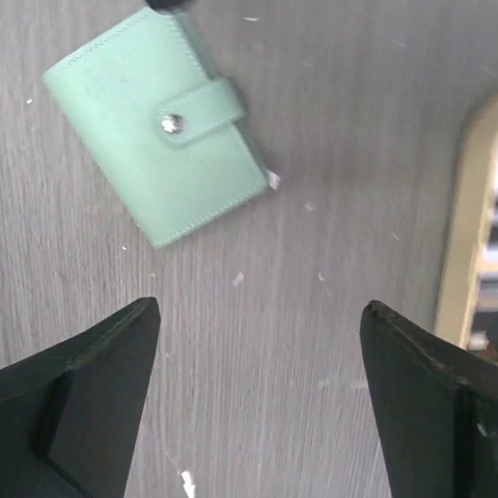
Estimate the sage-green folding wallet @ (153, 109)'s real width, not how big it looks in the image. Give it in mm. 82 mm
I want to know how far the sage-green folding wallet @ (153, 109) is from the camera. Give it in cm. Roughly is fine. 22 cm
